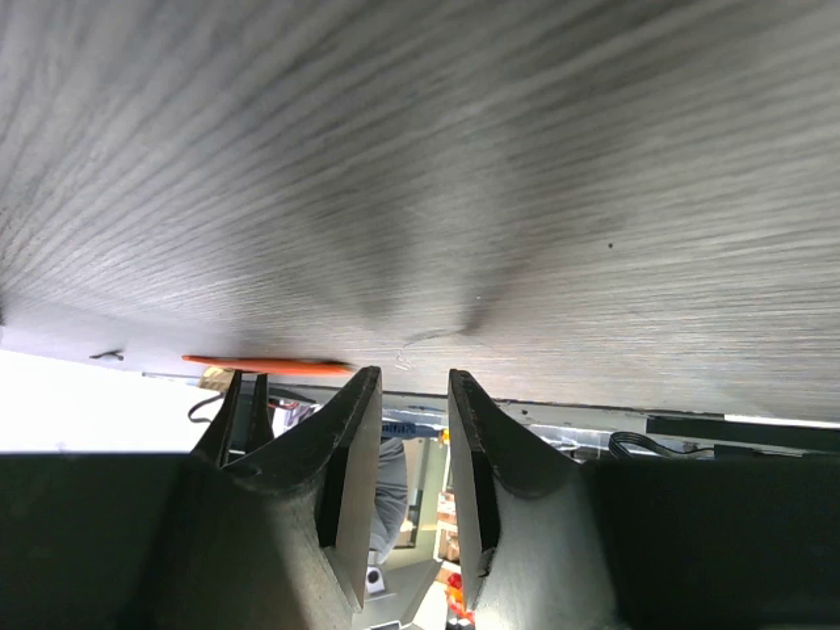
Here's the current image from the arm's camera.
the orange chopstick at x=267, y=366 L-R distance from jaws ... Left: 8.8 cm
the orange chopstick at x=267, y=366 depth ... 30.0 cm
